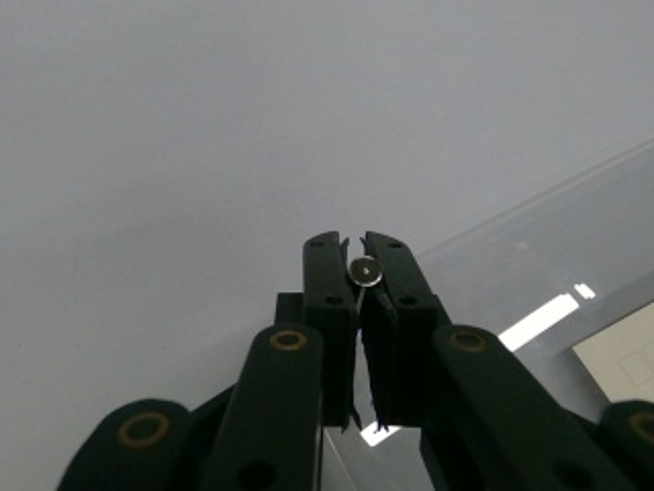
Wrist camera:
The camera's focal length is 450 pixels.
**Is the small metal pin located at 364,273 less than 20 cm out from the lens? True or false?**
true

**Is the spot at 546,97 less than 40 cm out from the lens? True or false?**
true

**Is the spot at 462,203 less than 9 cm out from the lens? True or false?**
false

**Is the spot at 383,283 less than 4 cm out from the lens? True or false?**
false

**Is the spot at 569,379 less than 9.4 cm out from the lens? True or false?**
false

**Is the spot at 189,266 less than 10 cm out from the lens? True or false?**
false

